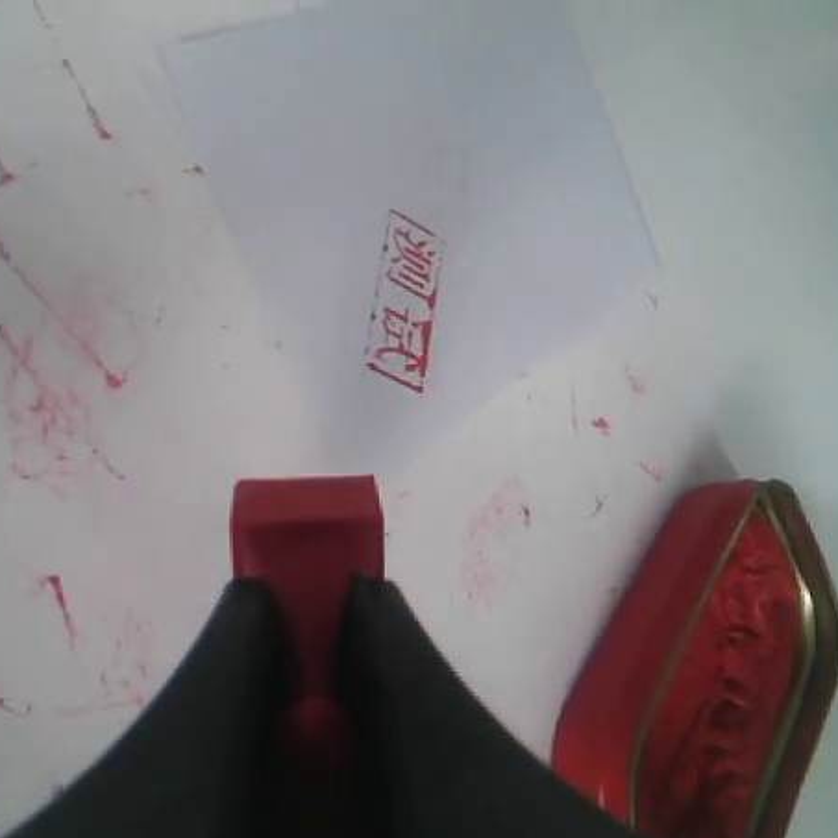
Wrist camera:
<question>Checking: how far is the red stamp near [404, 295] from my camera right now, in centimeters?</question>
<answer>roughly 21.6 cm</answer>
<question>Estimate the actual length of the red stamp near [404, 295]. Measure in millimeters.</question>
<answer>roughly 40 mm</answer>
